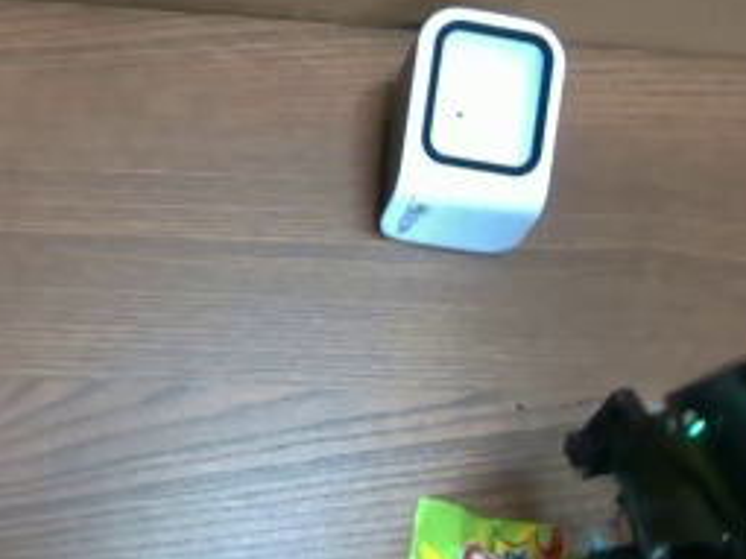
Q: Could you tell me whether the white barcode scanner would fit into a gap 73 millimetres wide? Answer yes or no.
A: no
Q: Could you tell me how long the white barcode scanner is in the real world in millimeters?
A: 138
